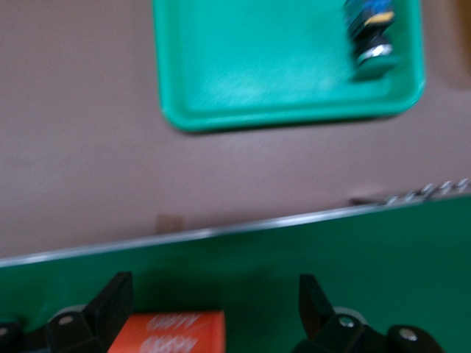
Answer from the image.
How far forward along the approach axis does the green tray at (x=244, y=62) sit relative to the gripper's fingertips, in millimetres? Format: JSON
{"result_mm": 151}
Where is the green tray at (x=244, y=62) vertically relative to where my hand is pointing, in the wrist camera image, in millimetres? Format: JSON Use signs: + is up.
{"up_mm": 163}
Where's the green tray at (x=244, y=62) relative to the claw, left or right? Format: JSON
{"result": "right"}
